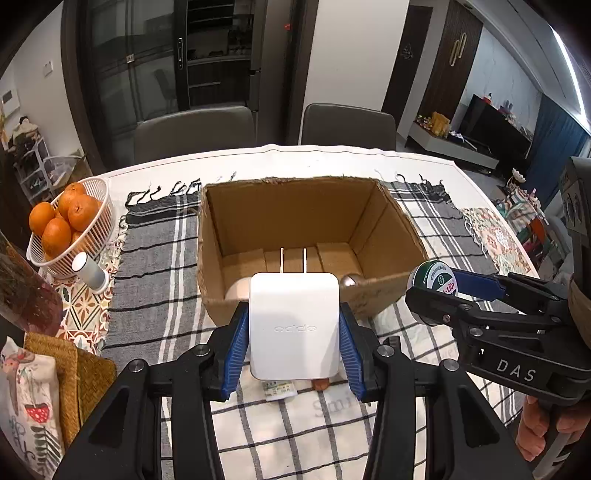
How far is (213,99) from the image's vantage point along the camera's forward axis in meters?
2.505

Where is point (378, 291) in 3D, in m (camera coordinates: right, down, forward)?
(0.087, 0.041, 0.217)

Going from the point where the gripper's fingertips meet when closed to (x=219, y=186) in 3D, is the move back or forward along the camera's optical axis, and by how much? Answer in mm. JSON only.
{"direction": "forward", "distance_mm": 116}

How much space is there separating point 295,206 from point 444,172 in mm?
713

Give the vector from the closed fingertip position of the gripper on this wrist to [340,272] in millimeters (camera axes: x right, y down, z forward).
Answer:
(76, -1, 228)

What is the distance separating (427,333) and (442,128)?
2693 mm

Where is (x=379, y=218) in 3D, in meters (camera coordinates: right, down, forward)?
(0.121, -0.045, 0.301)

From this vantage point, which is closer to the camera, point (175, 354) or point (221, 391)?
point (221, 391)

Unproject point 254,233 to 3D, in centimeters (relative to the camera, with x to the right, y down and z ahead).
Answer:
(-5.6, -2.6, 32.7)

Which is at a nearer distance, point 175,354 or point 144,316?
point 175,354

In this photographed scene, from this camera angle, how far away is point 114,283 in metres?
0.302

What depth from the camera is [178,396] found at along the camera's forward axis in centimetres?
5.2

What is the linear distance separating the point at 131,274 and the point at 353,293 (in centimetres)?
35.5

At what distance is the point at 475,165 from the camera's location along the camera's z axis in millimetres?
2366

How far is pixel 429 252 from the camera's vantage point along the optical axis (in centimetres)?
42.2

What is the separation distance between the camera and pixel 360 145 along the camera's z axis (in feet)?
2.282

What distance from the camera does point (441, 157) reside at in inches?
86.59

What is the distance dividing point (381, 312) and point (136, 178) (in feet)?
2.124

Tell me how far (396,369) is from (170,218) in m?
0.454

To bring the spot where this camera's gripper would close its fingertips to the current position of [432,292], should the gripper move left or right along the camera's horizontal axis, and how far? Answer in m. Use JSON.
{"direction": "right", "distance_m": 0.087}

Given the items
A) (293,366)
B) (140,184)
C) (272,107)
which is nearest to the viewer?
(293,366)

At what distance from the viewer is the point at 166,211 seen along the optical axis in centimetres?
41.4

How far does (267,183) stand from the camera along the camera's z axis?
0.852 ft

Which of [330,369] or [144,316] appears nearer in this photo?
[330,369]

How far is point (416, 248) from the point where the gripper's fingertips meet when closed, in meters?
0.178

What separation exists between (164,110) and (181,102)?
0.135 meters

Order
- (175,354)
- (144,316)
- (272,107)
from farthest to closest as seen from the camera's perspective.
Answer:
(272,107)
(144,316)
(175,354)
